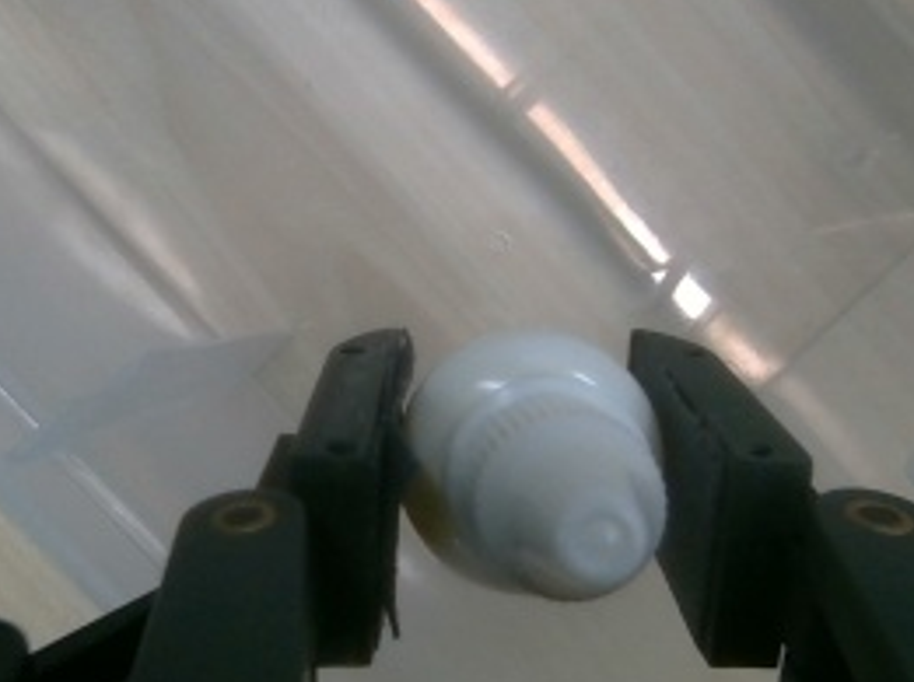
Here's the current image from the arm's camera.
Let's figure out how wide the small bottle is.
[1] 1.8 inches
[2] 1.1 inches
2
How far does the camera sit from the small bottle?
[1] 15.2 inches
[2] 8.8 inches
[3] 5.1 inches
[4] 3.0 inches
4
